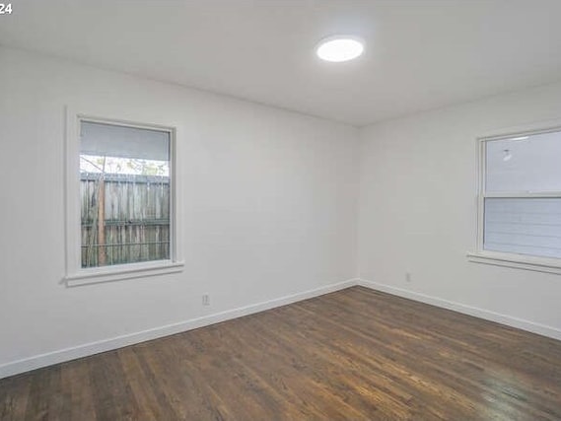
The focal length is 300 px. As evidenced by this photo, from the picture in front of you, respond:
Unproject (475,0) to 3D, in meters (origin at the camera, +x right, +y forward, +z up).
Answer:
(1.20, 1.87, 1.29)

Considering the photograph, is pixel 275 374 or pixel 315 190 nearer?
pixel 275 374

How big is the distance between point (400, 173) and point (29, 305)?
452 centimetres

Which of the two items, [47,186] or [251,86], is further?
[251,86]

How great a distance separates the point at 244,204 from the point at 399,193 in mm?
2354

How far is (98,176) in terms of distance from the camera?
9.45 feet

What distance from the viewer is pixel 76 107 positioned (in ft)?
8.73

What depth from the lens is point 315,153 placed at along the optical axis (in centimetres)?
446

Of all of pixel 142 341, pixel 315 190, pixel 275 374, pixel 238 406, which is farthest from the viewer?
pixel 315 190

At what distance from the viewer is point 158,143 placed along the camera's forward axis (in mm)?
3198

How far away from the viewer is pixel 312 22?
211 centimetres

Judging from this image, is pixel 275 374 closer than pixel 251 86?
Yes

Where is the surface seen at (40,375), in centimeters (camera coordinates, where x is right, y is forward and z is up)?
(-190, 242, -131)

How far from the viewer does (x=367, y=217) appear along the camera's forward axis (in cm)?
493

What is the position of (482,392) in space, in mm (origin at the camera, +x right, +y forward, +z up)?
(1477, 2220, -1332)

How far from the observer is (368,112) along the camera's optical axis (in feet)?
13.9

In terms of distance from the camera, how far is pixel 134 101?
9.68ft

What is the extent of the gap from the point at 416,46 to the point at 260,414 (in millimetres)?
2941

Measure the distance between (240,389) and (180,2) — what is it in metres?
2.68

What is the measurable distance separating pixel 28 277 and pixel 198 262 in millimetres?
1455

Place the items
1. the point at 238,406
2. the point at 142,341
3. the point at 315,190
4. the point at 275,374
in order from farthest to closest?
the point at 315,190, the point at 142,341, the point at 275,374, the point at 238,406

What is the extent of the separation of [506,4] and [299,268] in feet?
11.1

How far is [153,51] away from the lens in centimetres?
251
